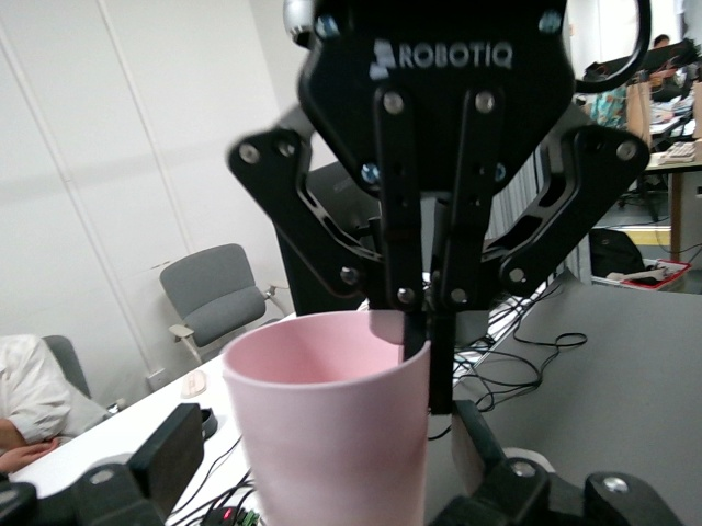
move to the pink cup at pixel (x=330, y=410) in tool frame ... Right by 0.2 inches, up by 1.1 inches and back by 1.9 inches.
